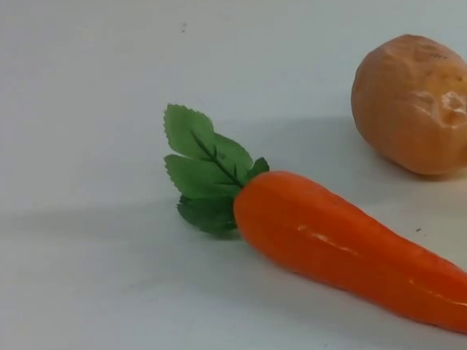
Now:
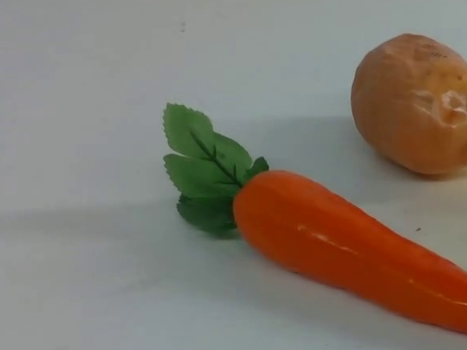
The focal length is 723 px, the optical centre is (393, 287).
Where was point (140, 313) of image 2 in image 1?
[140, 313]
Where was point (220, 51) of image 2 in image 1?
[220, 52]
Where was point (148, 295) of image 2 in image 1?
[148, 295]
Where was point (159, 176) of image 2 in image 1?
[159, 176]
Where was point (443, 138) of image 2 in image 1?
[443, 139]
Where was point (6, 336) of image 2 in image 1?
[7, 336]
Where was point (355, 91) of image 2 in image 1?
[355, 92]
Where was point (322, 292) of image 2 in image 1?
[322, 292]
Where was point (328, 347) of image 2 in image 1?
[328, 348]
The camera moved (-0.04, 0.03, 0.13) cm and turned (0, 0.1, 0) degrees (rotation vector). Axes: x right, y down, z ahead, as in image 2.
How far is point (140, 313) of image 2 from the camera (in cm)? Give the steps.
Same point in image 1: (140, 313)
Lens distortion: small
Corrected for the turn = (140, 313) rotated by (0, -0.1, 0) degrees = (139, 313)
Shift in x = 139 - 140 = -1 px, too small to triangulate
Depth ≈ 32.1 cm
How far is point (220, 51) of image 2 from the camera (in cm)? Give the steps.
Same point in image 1: (220, 52)
Lens distortion: small
Corrected for the turn = (220, 52) rotated by (0, -0.1, 0) degrees = (219, 52)
Shift in x = 219 - 220 = -1 px, too small to triangulate
Depth ≈ 52.0 cm
